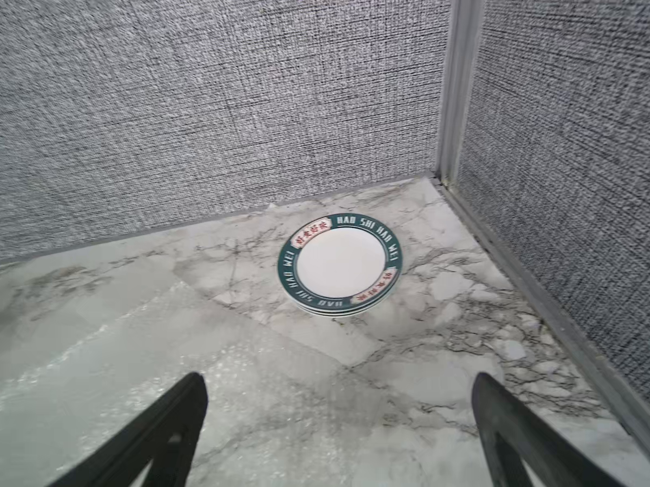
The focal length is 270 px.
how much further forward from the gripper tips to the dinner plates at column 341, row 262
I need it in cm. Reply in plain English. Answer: Only counting the approach direction, the dinner plates at column 341, row 262 are forward of the fingertip plane by 30.0 centimeters.
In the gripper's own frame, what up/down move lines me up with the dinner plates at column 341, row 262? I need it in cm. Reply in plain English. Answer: In the gripper's frame, the vertical correction needed to align with the dinner plates at column 341, row 262 is 13.3 centimeters down.
